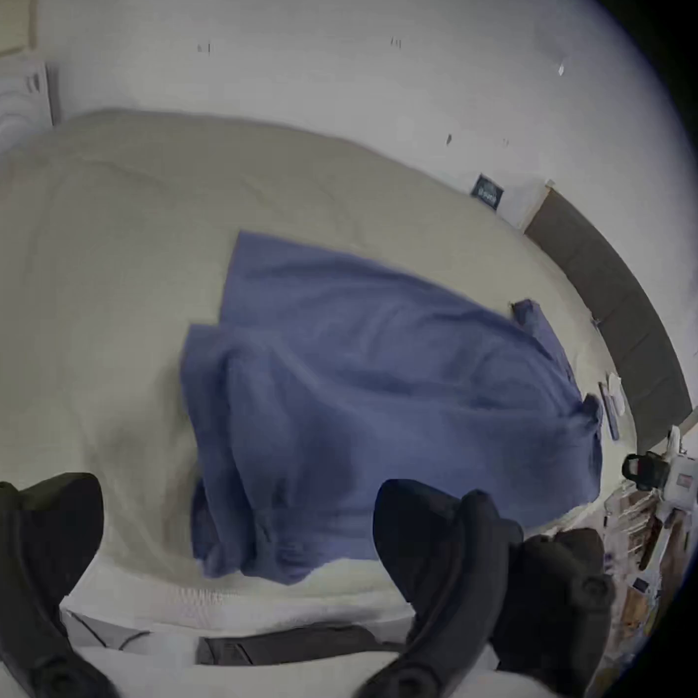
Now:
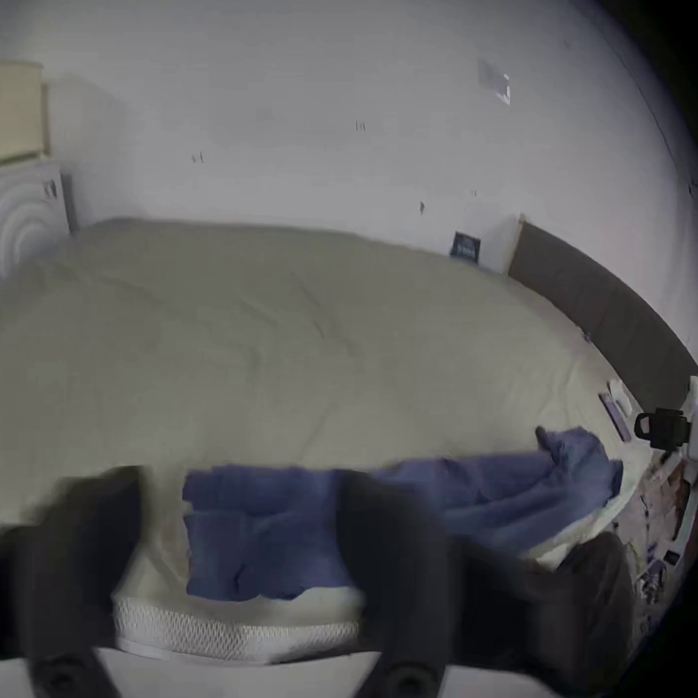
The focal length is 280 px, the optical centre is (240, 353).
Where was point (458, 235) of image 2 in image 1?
[482, 178]
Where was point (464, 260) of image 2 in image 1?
[483, 204]
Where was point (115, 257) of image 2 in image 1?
[98, 141]
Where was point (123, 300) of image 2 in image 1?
[102, 179]
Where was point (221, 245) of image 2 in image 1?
[223, 133]
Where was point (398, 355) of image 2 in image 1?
[424, 273]
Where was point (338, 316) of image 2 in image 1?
[358, 217]
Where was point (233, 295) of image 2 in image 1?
[235, 178]
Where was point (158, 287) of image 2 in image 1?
[145, 166]
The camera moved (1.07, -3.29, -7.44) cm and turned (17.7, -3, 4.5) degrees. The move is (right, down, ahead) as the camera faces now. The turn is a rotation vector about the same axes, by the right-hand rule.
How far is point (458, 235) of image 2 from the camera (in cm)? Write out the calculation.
Match in image 1: (482, 178)
Lens distortion: too large to triangulate
Depth by eye ≈ 97.9 cm
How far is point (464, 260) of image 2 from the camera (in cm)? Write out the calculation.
Match in image 1: (483, 204)
Lens distortion: too large to triangulate
Depth by eye ≈ 101.1 cm
